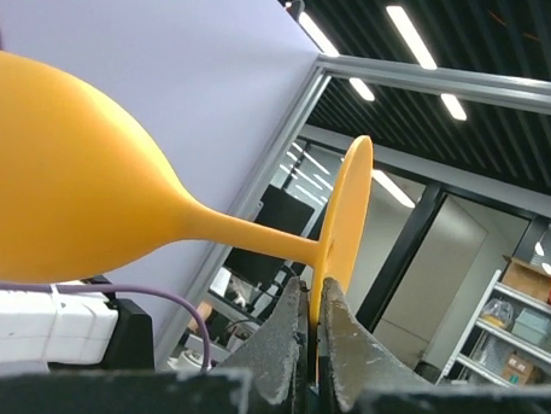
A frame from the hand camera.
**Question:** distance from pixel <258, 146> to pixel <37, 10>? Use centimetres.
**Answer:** It comes to 40.8 cm.

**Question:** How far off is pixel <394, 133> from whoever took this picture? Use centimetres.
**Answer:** 445.8 cm, roughly.

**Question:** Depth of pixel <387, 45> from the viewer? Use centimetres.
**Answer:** That's 308.0 cm.

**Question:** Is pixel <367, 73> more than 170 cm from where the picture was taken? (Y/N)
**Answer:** N

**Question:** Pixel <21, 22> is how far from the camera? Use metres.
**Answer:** Roughly 0.603 m from the viewpoint.

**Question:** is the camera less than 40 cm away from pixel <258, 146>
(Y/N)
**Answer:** N

